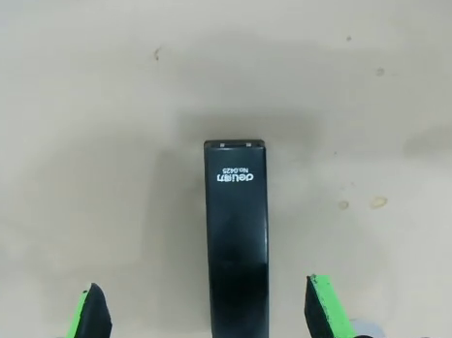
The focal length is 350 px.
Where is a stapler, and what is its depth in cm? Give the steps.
Pixel: (238, 266)
Edge pixels: (208, 258), (268, 256)
Size in pixels = sqrt((268 - 208)**2 + (258 - 256)**2) = 60 px
Real size ~ 2.8 cm
Depth = focal length * real size / size in pixels = 350 * 2.8 / 60 = 16.3 cm
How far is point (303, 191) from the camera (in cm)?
19.6
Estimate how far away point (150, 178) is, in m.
0.190
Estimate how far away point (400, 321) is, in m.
0.219
